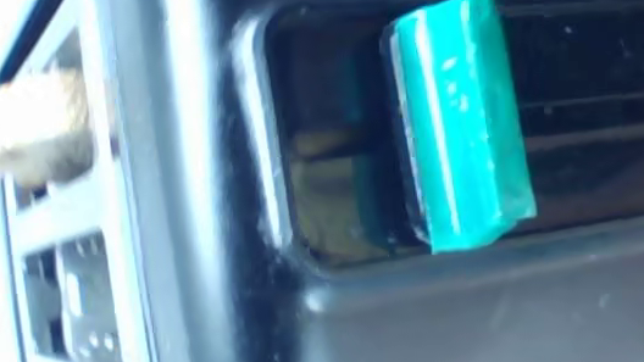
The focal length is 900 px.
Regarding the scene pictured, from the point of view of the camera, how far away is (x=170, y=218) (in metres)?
0.213

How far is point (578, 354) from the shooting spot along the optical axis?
23.0cm

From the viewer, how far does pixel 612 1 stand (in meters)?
0.250

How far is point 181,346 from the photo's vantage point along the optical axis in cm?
21.4

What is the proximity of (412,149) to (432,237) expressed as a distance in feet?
0.068

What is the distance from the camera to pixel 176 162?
0.210 meters

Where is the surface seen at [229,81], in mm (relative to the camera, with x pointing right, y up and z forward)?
(-21, 23, 204)

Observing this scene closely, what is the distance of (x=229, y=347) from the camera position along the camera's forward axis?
203mm

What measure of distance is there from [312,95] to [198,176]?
0.105ft

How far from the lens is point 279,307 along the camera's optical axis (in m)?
0.201

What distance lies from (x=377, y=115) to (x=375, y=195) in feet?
0.063

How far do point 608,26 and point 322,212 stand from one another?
10.4 cm

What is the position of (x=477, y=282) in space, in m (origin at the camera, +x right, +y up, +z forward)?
(0.037, -0.024, 0.216)

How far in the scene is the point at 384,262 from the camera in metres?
0.205

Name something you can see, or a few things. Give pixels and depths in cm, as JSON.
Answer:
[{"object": "teal lever", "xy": [461, 121], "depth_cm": 19.8}]
